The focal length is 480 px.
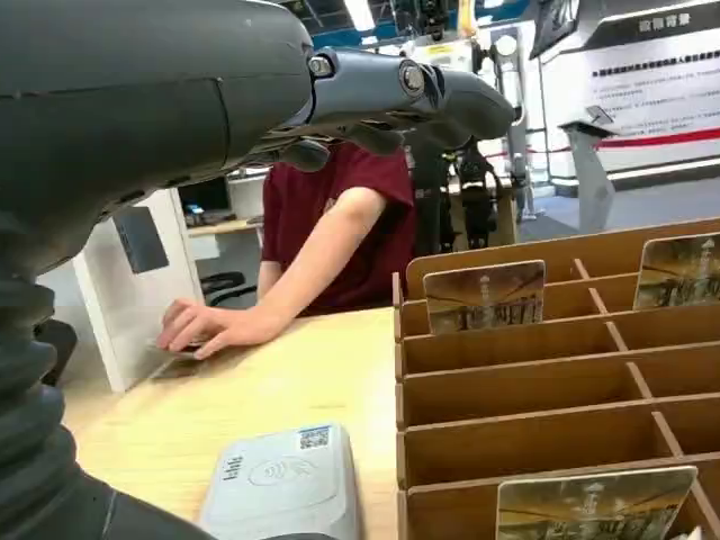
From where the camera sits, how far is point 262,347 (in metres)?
0.564

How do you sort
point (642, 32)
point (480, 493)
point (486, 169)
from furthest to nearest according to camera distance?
point (642, 32)
point (486, 169)
point (480, 493)

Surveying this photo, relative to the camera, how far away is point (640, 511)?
0.132 meters

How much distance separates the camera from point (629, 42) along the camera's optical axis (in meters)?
4.118

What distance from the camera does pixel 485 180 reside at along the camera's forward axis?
6.387 feet

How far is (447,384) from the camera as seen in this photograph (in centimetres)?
20.5

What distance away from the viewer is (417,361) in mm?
227

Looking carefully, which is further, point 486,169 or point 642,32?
point 642,32

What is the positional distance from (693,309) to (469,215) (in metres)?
1.907

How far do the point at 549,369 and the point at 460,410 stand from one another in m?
0.042

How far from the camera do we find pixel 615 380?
0.634 ft

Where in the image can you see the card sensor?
(281,486)

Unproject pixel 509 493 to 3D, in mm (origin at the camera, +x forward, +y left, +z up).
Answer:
(127, -40, -60)

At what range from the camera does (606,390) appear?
0.194 metres

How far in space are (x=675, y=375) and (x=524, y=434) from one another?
0.231ft

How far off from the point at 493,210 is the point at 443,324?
75.77 inches

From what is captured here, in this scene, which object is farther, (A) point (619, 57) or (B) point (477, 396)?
(A) point (619, 57)

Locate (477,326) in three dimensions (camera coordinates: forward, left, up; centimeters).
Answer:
(22.3, -5.5, -2.7)
